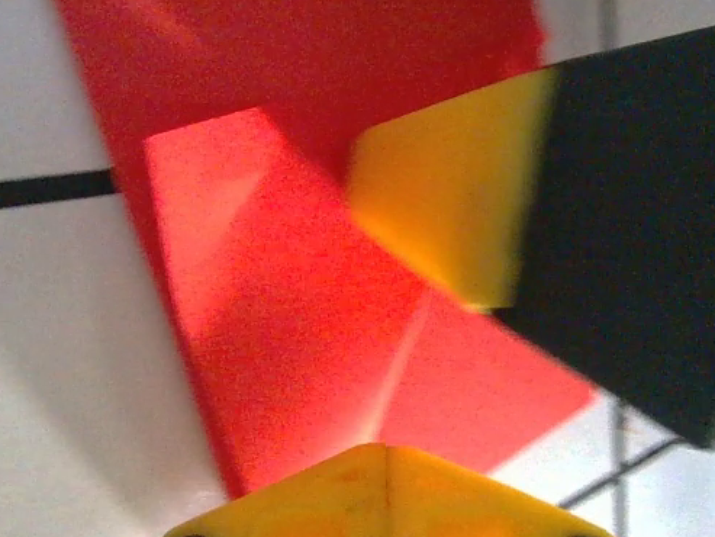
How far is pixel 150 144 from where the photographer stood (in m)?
0.09

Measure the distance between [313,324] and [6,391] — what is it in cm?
5.0

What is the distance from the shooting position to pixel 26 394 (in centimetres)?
8.7

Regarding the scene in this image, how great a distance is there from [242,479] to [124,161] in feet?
0.20

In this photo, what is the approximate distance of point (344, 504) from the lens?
0.236 feet

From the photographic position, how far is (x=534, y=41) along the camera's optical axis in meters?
0.13

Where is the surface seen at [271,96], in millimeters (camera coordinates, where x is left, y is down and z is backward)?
(15, -30, -99)

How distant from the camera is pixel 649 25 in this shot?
0.15 meters

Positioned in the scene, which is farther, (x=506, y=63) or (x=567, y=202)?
(x=506, y=63)

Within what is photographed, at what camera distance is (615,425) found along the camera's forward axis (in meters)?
0.16

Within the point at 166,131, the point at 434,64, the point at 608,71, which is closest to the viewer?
the point at 608,71

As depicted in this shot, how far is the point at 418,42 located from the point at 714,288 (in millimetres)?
72

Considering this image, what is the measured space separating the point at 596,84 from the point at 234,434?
8.1 centimetres

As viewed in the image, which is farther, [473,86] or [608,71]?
[473,86]

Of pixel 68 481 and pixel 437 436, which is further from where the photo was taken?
pixel 437 436

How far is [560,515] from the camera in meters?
0.07

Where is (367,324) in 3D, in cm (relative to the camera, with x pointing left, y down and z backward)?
(-0.2, 1.1, -11.5)

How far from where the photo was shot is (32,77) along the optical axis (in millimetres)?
82

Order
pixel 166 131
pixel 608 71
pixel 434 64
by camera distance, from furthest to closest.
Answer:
1. pixel 434 64
2. pixel 166 131
3. pixel 608 71

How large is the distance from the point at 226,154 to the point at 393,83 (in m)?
0.04

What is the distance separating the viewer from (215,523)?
0.07 meters

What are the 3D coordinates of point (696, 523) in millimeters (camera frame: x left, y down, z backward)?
(-116, 87, -192)

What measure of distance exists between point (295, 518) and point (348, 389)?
0.146ft
